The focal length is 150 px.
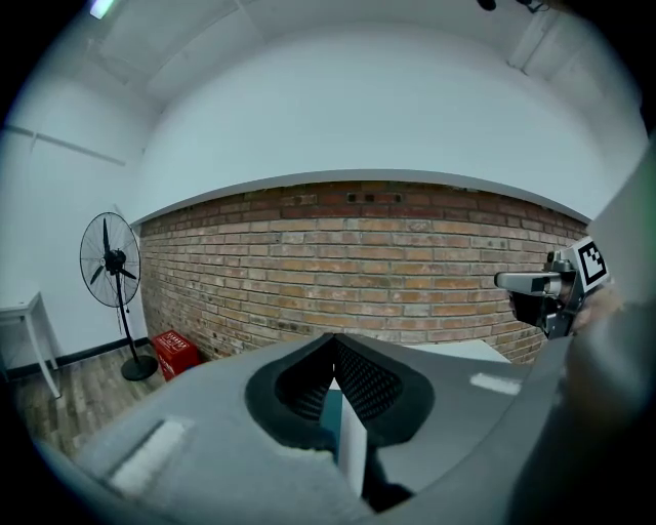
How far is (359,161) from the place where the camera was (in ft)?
1.583

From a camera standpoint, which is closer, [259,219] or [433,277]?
[433,277]

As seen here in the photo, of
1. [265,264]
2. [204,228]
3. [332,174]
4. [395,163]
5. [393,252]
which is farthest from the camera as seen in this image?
[204,228]

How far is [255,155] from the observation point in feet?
1.850

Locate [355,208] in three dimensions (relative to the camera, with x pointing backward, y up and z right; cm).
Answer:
(-62.6, 22.0, 10.7)

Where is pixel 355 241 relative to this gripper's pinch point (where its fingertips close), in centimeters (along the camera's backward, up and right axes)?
(-51.7, 13.4, 9.7)

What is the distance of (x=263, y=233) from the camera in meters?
0.710

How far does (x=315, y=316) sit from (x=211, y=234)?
0.765 m

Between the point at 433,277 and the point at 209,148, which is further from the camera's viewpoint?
the point at 209,148

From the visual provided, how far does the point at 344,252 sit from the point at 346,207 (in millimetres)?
192

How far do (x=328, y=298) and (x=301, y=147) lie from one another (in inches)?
24.85

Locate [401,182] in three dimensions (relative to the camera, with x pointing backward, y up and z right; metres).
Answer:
(-0.584, 0.338, 0.306)

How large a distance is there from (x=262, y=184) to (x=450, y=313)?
38.85 inches

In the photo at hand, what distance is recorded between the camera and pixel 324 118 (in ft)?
1.658

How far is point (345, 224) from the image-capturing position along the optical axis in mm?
634

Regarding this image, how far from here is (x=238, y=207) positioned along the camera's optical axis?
0.741 m

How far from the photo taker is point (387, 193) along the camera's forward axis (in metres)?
0.598

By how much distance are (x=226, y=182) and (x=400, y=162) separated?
739 millimetres

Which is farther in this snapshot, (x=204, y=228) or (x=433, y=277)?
(x=204, y=228)

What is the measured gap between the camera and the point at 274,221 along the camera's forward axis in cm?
69.8

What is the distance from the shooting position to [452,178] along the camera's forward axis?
1.481 ft

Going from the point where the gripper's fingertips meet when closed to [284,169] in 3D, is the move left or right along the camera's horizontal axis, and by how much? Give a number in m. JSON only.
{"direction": "left", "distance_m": 0.182}

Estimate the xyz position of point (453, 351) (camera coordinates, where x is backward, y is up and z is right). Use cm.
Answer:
(-48.2, -37.2, 51.0)

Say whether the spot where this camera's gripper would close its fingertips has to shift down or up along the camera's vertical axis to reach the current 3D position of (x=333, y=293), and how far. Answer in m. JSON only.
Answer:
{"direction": "down", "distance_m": 0.085}

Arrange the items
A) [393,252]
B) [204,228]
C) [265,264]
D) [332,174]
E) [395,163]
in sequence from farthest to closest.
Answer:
[204,228] → [265,264] → [393,252] → [332,174] → [395,163]

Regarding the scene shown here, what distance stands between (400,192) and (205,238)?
42.90 inches

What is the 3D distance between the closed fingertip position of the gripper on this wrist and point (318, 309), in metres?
0.573
